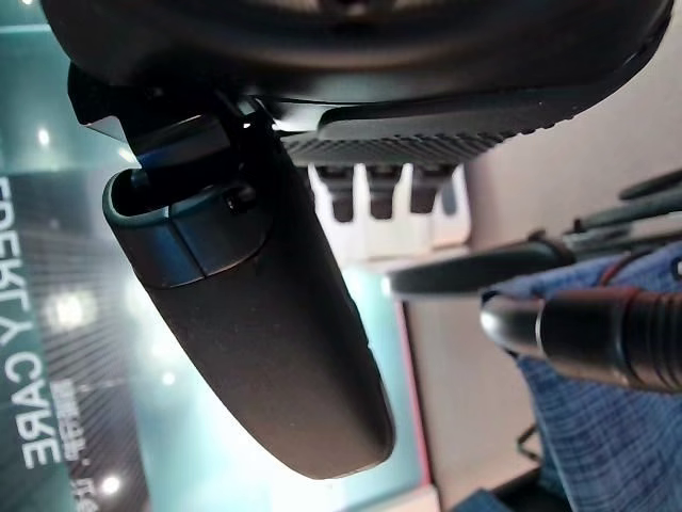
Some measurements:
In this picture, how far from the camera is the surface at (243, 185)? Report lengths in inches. 2.3 in
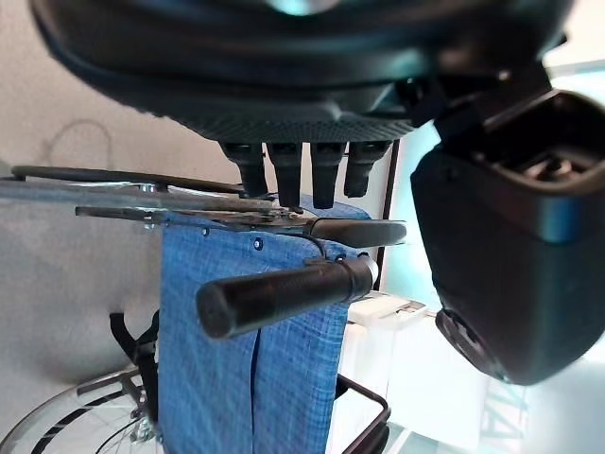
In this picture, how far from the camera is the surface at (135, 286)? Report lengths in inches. 32.5 in
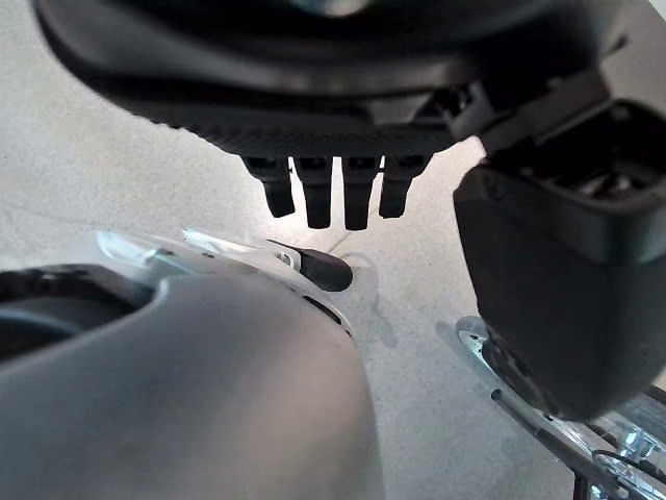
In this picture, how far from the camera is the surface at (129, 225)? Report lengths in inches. 21.3 in
